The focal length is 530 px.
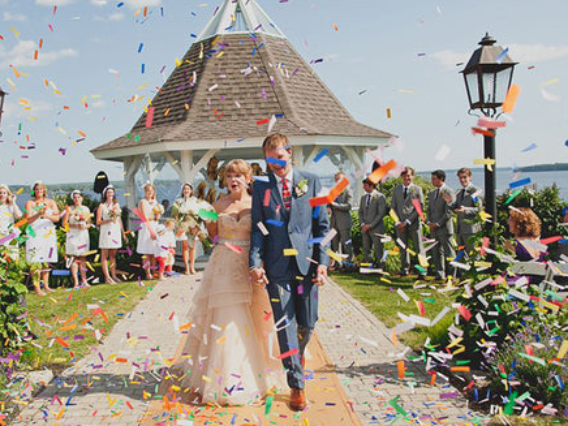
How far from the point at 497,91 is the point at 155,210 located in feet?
26.1

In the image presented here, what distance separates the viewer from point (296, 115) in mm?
15886

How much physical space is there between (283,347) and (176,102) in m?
14.0

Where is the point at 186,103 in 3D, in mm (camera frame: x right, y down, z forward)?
(-3085, -3474, 16688)

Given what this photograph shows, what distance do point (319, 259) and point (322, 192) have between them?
0.62 meters

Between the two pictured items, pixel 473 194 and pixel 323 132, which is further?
pixel 323 132

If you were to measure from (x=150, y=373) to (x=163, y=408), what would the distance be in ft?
3.38

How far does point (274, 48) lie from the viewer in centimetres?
1831

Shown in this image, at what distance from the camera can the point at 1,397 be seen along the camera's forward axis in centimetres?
460

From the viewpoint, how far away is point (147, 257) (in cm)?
1271

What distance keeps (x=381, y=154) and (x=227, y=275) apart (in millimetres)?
1962

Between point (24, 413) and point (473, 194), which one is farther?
point (473, 194)

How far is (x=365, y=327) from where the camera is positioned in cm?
769

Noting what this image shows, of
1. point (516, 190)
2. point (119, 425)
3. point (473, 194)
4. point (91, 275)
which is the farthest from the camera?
point (91, 275)

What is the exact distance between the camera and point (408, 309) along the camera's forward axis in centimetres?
869

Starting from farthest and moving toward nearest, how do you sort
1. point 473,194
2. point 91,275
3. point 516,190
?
1. point 91,275
2. point 473,194
3. point 516,190

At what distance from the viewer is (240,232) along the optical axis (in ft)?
16.8

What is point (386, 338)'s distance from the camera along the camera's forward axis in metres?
7.10

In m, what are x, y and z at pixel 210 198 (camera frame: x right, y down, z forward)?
(-1.90, -0.37, 13.61)

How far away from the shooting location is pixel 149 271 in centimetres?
1242

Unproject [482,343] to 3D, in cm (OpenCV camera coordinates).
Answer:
(194, 127, 533)

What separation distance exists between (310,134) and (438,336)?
8962 mm

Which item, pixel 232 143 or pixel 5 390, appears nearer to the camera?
pixel 5 390
